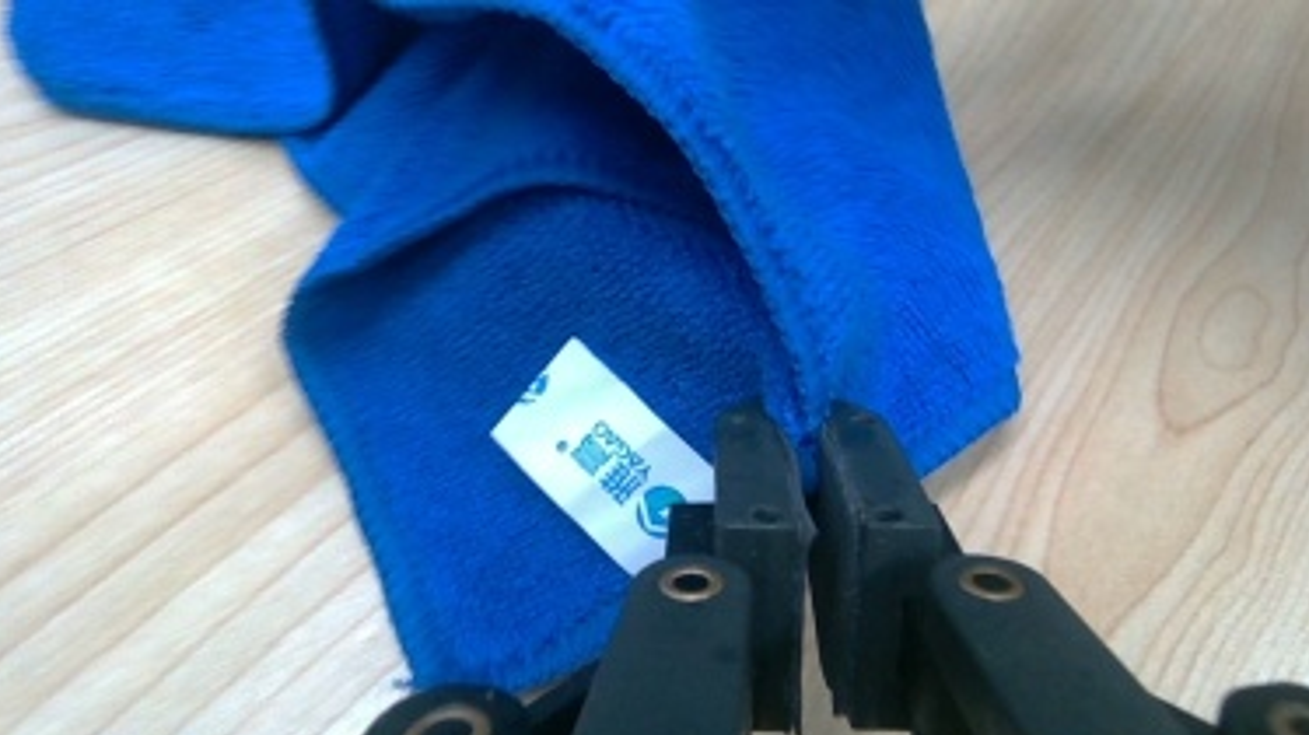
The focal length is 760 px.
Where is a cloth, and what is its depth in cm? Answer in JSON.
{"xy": [673, 229], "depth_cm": 10.9}
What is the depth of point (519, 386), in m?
0.110
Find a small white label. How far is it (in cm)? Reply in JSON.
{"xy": [600, 453], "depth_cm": 10.4}
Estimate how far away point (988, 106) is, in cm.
18.5
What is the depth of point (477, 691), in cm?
6.2
